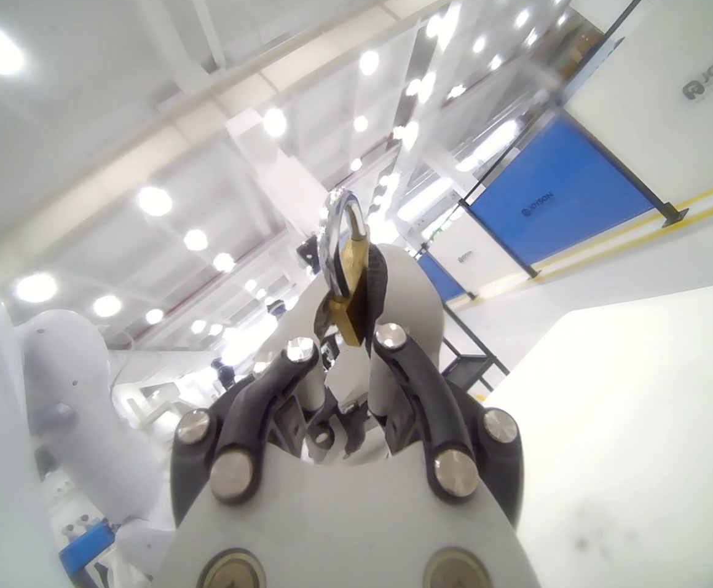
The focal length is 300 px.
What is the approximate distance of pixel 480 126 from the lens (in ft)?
21.69

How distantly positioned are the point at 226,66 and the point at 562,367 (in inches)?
155.46

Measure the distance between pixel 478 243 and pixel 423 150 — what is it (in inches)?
146.97

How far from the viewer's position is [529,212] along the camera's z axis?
8.439 feet

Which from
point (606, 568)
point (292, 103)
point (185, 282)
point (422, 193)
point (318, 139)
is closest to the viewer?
point (606, 568)

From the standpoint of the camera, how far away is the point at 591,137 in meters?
1.83

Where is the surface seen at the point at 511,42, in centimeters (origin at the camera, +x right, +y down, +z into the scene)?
(290.7, -469.2, 495.3)

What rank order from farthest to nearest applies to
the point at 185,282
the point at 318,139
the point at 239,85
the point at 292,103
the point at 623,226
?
the point at 185,282 > the point at 318,139 > the point at 292,103 > the point at 239,85 > the point at 623,226

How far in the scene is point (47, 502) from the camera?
3.99m

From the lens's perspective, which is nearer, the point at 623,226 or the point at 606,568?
the point at 606,568

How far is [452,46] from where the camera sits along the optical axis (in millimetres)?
4109

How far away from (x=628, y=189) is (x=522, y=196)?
759 millimetres

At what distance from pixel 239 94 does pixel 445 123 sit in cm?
447.1

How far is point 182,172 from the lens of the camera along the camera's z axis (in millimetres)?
3377

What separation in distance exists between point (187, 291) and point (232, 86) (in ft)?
12.79

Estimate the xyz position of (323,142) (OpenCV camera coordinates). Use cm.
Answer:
(-55.1, -244.1, 455.0)

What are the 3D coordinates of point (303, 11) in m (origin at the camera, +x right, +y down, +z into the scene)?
(-0.590, -3.116, 2.905)

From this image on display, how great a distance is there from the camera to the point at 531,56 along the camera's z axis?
560.2 cm

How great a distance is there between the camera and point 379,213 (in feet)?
22.51

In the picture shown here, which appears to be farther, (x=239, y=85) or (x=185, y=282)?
(x=185, y=282)

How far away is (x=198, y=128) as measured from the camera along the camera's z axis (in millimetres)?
2714

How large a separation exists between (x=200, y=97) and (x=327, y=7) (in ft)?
6.03

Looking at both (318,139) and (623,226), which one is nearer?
(623,226)
